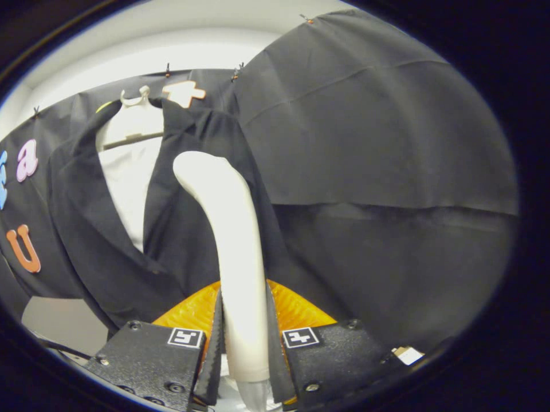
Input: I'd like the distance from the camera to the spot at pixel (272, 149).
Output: roughly 65.4 cm
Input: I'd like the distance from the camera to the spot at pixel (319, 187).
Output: roughly 52.9 cm
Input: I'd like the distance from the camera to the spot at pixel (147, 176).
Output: roughly 23.3 cm
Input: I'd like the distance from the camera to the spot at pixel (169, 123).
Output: roughly 23.9 cm
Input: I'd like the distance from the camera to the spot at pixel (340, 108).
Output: roughly 39.9 cm
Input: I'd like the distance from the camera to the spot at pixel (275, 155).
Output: roughly 65.0 cm
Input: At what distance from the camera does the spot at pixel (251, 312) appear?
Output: roughly 9.4 cm
